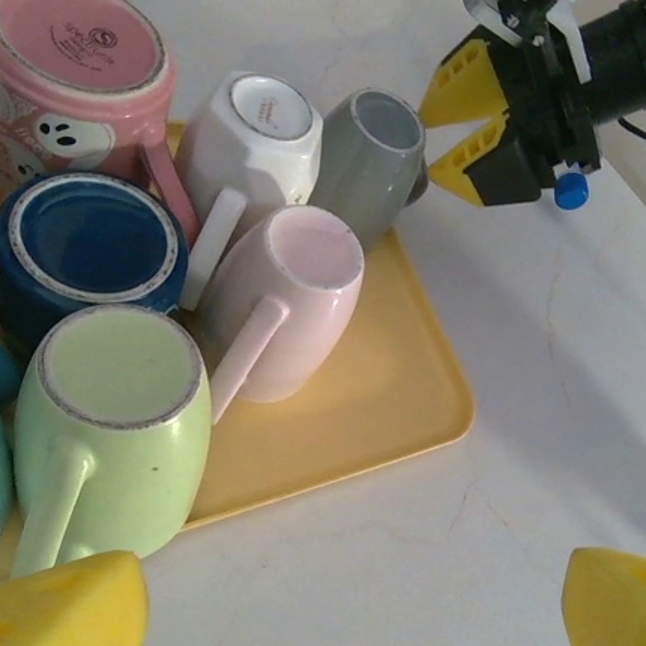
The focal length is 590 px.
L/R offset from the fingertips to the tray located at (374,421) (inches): 0.6 to the right
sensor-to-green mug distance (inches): 8.1
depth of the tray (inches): 15.0
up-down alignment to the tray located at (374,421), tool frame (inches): 5.1 down
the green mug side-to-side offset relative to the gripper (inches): 3.3 to the left
